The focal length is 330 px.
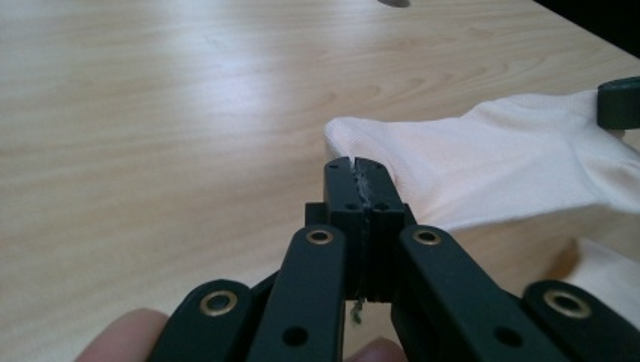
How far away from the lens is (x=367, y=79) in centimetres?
28.6

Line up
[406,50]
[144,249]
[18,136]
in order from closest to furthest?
[144,249] → [18,136] → [406,50]

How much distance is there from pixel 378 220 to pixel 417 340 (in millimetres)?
27

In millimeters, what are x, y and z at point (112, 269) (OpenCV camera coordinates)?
(-96, 41, 150)

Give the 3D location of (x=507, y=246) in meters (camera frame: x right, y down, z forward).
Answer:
(0.112, 0.039, 0.194)

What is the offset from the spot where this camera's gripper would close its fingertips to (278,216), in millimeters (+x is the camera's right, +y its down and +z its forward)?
(-33, 12, 69)

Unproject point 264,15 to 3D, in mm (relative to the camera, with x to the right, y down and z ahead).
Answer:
(-56, -168, 331)

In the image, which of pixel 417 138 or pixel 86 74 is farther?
pixel 86 74

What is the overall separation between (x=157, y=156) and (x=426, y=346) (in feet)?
0.602

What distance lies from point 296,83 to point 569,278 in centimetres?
22.5

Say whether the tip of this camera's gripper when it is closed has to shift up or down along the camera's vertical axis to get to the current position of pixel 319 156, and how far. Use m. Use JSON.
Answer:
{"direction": "up", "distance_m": 0.024}

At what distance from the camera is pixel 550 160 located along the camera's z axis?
15.6 cm

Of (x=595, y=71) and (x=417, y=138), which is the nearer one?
(x=417, y=138)

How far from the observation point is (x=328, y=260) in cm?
6.5

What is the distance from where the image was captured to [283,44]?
0.987ft

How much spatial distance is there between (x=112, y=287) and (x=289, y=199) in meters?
0.095

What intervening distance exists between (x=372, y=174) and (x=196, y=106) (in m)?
0.174

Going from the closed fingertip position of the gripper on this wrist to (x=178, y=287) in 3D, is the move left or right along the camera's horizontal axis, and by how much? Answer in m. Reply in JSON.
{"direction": "left", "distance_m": 0.075}

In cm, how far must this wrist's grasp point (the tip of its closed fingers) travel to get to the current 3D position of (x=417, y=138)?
6.7

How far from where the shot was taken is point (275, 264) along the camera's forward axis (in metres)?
0.164

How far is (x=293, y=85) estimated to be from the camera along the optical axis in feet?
0.862

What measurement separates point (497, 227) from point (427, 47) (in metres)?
0.221

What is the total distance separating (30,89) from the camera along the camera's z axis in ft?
0.704

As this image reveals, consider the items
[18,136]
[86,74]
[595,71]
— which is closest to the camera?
[18,136]

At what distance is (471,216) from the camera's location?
0.409ft

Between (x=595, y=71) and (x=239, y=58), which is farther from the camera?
(x=595, y=71)

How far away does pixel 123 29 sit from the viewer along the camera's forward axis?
0.907 ft
